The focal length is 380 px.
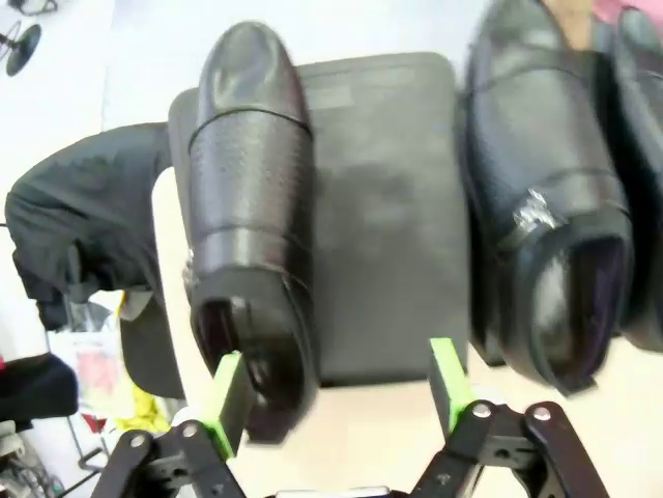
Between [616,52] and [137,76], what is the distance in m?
1.679

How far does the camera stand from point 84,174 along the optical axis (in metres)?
0.561

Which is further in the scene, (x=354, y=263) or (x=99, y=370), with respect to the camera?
(x=99, y=370)

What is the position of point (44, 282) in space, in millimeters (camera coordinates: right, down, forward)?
(-1144, 110, 1186)

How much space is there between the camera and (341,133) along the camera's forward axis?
24.8 centimetres

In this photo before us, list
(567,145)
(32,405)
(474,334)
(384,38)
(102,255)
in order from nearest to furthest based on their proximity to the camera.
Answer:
(567,145) < (474,334) < (102,255) < (32,405) < (384,38)

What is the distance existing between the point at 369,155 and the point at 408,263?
0.269ft

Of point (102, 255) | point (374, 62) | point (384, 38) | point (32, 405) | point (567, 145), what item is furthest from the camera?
point (384, 38)

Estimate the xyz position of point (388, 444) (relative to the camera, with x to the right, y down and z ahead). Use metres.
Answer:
(0.059, 0.199, 0.359)

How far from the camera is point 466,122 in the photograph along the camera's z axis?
0.225 meters

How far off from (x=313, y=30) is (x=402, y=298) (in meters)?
1.271

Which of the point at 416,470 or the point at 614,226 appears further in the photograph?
the point at 416,470

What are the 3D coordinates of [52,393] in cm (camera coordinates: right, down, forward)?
(-94.4, 46.7, 96.0)

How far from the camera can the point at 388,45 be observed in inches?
46.33

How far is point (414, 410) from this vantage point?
35.6 centimetres

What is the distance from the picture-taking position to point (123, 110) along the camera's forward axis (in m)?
1.361

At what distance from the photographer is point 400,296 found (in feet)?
0.910

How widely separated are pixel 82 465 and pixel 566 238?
1.938 metres

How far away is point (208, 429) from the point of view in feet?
0.333

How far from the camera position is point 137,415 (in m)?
1.193

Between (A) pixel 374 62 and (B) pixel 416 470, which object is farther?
(B) pixel 416 470

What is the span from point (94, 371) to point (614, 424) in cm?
154.6

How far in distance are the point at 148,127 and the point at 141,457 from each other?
1.965ft
